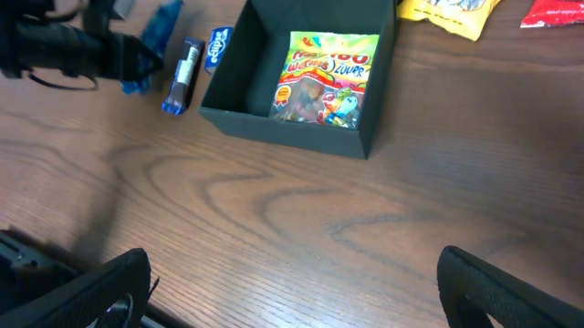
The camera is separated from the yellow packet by 14 inches.
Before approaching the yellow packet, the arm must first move 8 inches right and 3 inches up.
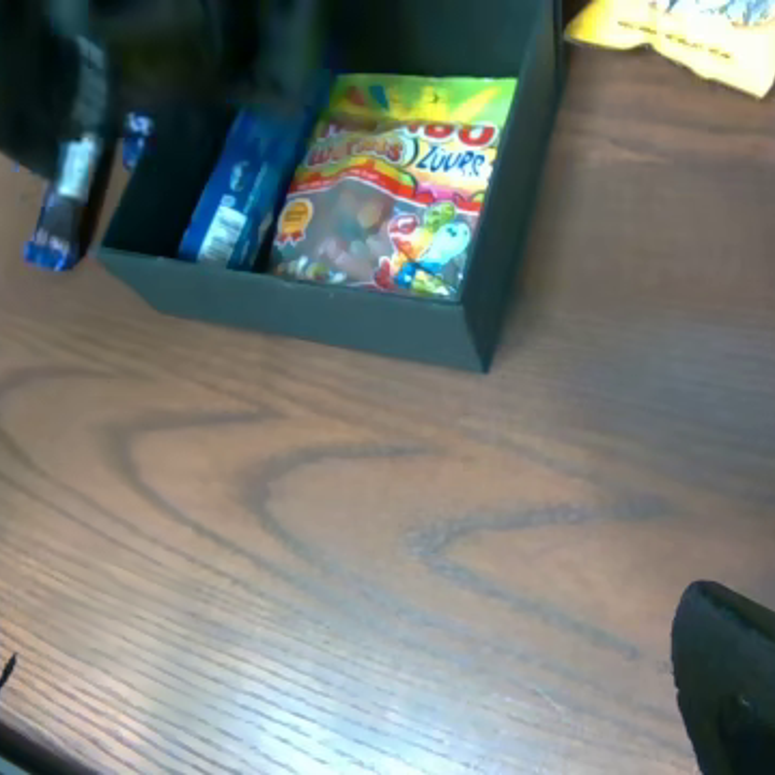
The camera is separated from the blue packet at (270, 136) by 16 inches.
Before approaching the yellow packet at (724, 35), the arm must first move 8 inches right and 3 inches up.
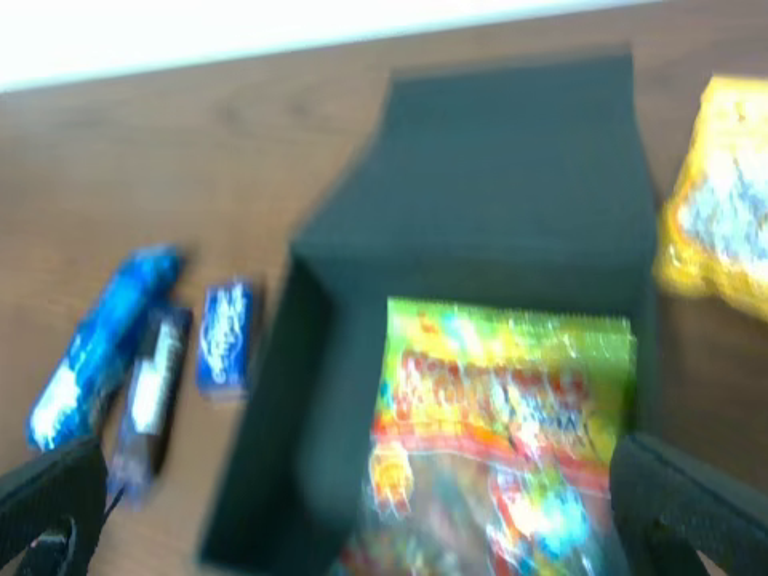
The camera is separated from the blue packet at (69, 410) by 14 inches.
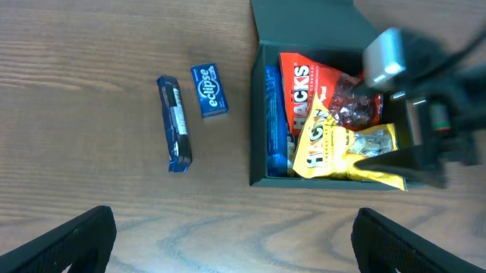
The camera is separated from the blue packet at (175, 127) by 14 inches.
